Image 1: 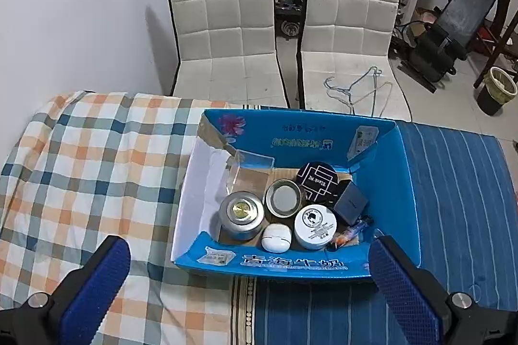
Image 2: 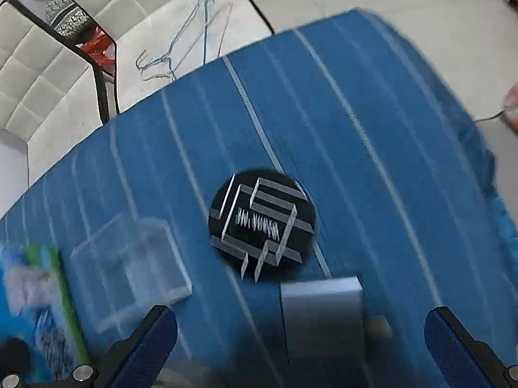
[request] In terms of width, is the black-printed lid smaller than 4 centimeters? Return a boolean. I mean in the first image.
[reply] False
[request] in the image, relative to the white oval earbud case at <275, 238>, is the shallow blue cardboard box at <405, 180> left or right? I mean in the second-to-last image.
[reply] Right
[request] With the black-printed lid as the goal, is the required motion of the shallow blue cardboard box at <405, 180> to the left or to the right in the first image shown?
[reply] Left
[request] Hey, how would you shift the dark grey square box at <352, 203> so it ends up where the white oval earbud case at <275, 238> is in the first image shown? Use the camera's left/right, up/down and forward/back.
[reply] Left by 12.4 centimeters, down by 4.9 centimeters, back by 1.1 centimeters
